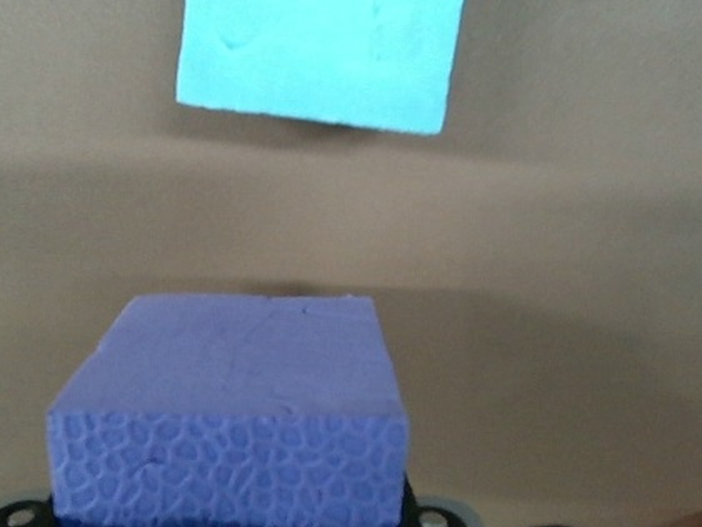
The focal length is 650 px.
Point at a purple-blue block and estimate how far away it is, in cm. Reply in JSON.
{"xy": [230, 434], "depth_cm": 10.3}
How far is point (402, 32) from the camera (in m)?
0.132
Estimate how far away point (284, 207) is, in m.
0.204
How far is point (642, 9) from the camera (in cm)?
18.2
